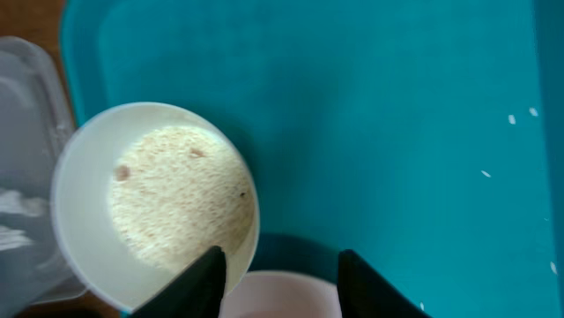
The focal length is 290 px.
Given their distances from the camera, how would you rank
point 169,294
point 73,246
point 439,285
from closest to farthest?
point 169,294 → point 73,246 → point 439,285

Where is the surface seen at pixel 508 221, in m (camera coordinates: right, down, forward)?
(0.141, 0.038, 0.177)

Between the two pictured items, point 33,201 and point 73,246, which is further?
point 33,201

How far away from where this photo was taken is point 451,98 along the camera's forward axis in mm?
175

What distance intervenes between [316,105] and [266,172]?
0.055m

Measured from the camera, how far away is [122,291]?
6.61 inches

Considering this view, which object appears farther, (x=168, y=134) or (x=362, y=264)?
(x=168, y=134)

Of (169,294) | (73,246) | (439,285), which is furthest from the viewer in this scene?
(439,285)

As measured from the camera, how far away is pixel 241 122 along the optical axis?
0.193 meters

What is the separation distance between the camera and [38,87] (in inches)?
8.09

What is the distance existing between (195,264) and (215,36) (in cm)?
15.8

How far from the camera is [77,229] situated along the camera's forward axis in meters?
0.167

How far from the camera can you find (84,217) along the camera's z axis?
17.2cm

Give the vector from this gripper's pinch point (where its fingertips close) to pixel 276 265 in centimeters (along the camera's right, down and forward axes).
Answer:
(-0.3, 4.0, 10.4)

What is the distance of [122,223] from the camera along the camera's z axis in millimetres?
189

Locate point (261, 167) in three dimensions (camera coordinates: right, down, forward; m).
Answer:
(-0.014, 0.005, 0.194)

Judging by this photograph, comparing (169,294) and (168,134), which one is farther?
(168,134)

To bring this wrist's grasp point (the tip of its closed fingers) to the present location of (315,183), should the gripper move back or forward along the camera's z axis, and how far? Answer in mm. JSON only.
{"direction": "forward", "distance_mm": 95}

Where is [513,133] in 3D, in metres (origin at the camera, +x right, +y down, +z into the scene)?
(0.141, -0.016, 0.173)

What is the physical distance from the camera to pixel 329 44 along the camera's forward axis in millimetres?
181

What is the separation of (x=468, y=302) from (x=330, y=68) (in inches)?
6.95

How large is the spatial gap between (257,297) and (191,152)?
0.108m

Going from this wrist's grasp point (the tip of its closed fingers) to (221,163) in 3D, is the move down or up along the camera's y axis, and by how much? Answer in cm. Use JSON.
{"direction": "up", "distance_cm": 3.1}

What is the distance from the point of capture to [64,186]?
0.545 feet

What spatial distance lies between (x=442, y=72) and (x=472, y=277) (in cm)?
13.2

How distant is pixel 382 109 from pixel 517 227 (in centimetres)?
11.2

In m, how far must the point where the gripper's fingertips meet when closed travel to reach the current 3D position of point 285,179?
0.099
